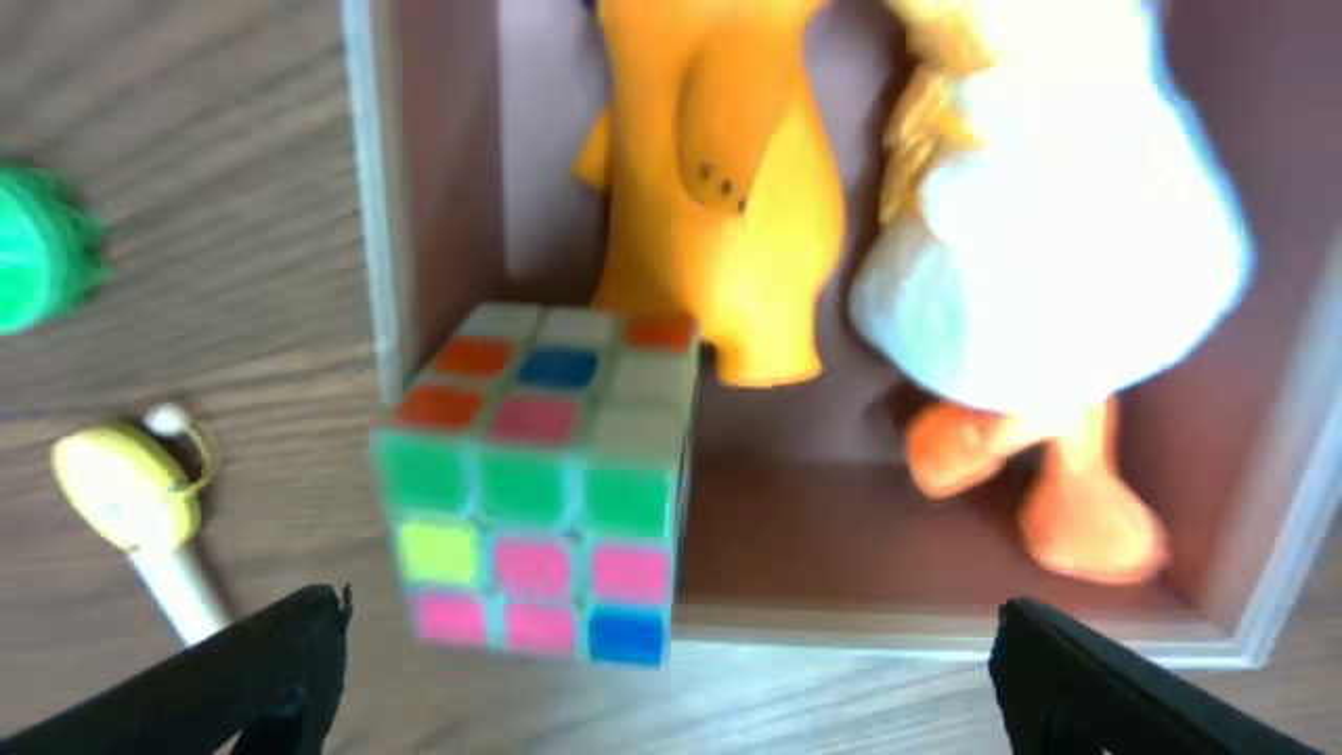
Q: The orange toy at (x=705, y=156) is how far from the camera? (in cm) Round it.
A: Roughly 14 cm from the viewpoint.
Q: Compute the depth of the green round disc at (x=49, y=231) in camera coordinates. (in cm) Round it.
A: 20 cm from the camera.
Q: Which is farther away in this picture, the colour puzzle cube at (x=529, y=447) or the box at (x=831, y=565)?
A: Farther: the box
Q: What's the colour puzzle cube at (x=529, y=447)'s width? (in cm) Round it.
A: Probably around 6 cm.
